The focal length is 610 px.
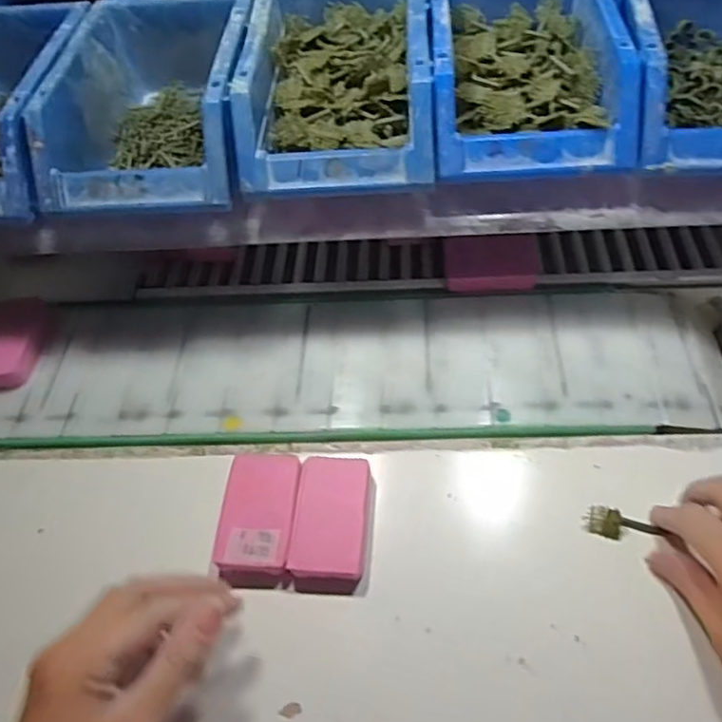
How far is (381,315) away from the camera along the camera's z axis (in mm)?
484

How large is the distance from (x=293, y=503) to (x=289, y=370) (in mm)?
103

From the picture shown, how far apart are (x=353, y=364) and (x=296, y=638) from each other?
0.180 m

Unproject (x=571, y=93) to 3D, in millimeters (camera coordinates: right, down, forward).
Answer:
(142, -181, 384)

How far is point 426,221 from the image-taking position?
1.297 feet

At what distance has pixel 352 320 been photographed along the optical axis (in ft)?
1.589

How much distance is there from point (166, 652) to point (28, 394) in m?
0.254

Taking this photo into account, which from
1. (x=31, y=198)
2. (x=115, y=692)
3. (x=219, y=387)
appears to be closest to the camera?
(x=115, y=692)

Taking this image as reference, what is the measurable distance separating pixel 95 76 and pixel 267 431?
279 millimetres

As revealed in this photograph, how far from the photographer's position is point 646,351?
0.432 metres

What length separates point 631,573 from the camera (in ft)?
1.218

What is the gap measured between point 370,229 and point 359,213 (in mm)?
18

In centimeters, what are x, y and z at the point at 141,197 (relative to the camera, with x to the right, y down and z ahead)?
(-13.6, -10.4, 37.9)

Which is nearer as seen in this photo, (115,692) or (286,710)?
(115,692)

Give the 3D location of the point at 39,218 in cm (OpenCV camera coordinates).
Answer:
(-21.1, -9.6, 40.6)

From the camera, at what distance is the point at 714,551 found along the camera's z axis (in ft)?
1.046

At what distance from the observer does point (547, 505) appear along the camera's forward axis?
1.308ft

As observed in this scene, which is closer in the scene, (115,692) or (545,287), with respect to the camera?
(115,692)

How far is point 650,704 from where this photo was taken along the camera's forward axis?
1.115ft

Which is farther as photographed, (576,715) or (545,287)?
(545,287)

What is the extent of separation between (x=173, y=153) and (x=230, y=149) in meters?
0.081

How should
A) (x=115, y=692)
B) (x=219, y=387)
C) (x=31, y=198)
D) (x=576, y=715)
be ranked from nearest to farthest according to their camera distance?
(x=115, y=692)
(x=576, y=715)
(x=31, y=198)
(x=219, y=387)

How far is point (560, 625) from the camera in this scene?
36.4 centimetres
